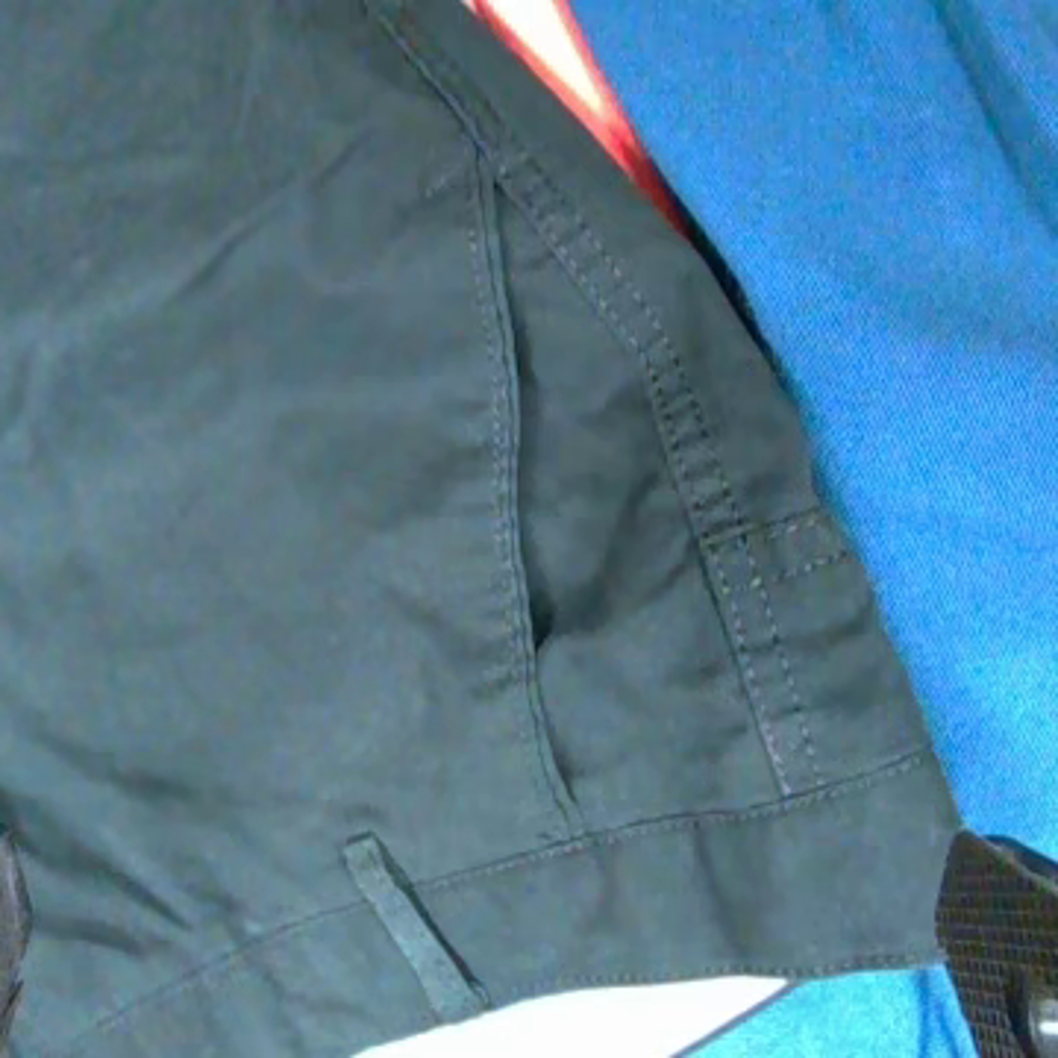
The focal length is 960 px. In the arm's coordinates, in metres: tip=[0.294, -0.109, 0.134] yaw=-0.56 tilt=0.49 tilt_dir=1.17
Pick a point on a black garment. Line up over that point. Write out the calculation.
Black garment: at (195, 501)
Going straight down, the gripper lands at: (551, 706)
Gap right in the image ≈ -0.092 m
Gap up in the image ≈ 0.050 m
Image right, in the arm's axes = (cos(yaw), sin(yaw)) = (cos(-0.56), sin(-0.56)) = (0.847, -0.531)
Image up, in the arm's axes = (-sin(yaw), cos(yaw)) = (0.531, 0.847)
Move = gap right × image right + gap up × image up = -0.092 × (0.847, -0.531) + 0.050 × (0.531, 0.847) = (-0.051, 0.091) m
Target = tip + move = (0.294, -0.109) + (-0.051, 0.091) = (0.243, -0.018) m
Distance to move = √((-0.051)² + 0.091²) = 0.104 m
Lined up before moving (within 0.02 m)? 0.104 ≥ 0.02, so no
